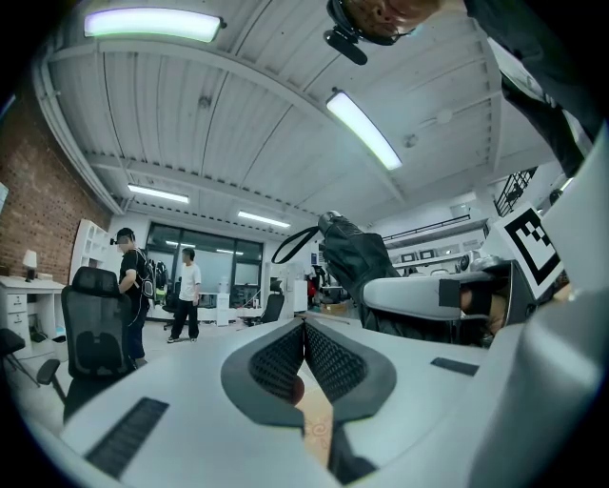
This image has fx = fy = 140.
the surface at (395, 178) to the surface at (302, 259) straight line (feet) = 13.5
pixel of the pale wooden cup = No pale wooden cup visible.
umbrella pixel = (354, 257)
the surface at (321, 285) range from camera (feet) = 18.2
